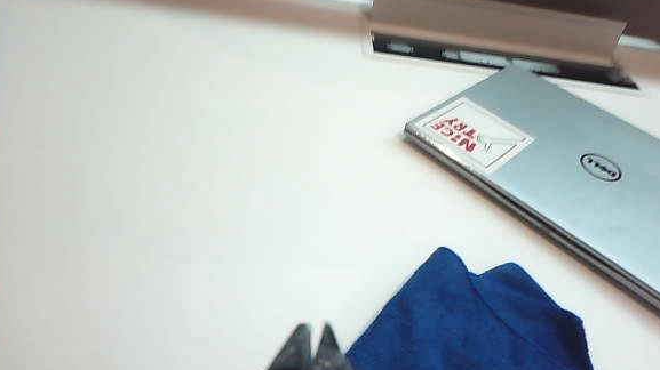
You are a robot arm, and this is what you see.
<question>How far forward of the tool tip is the blue rag near [476, 343], along the tool axis? Reply in plain English.</question>
<answer>16.4cm.</answer>
<question>Could you work out how far sideways the hand has to go to line up with the blue rag near [476, 343]? Reply in plain English.</question>
<answer>Maybe 7.9cm to the right.</answer>
